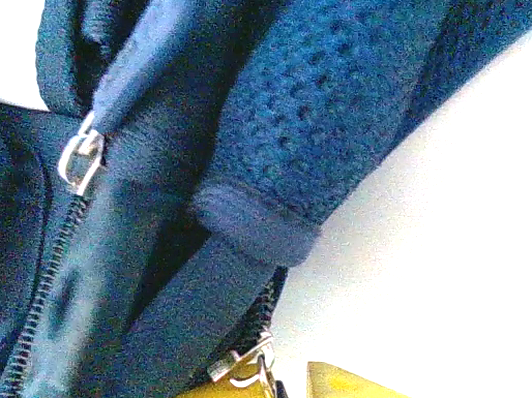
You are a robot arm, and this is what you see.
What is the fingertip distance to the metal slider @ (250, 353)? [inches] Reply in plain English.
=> The distance separating the metal slider @ (250, 353) from the fingertips is 0.9 inches.
